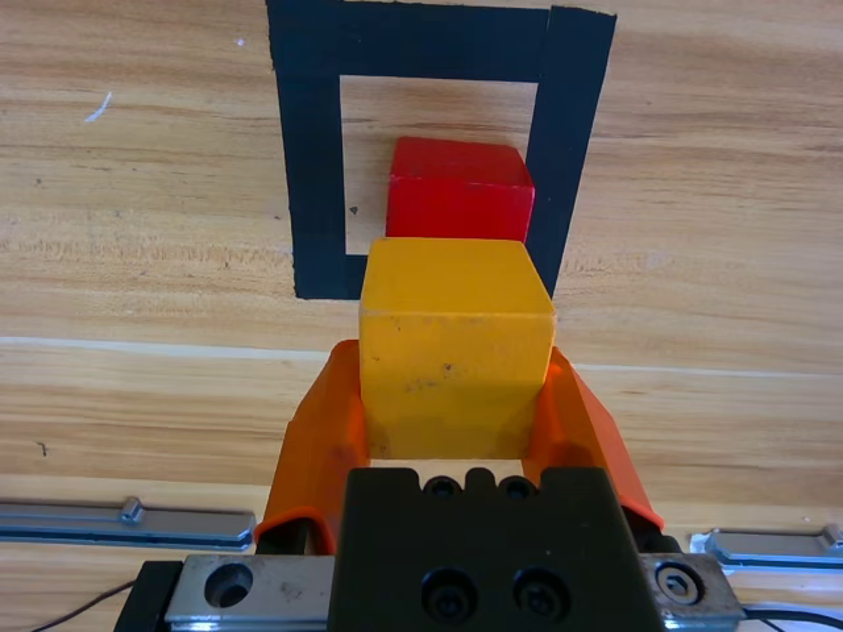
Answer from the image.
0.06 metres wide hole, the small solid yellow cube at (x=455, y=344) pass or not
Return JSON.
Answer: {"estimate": true}
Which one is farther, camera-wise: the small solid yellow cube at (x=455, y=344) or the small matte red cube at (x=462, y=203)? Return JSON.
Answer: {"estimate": "small matte red cube"}
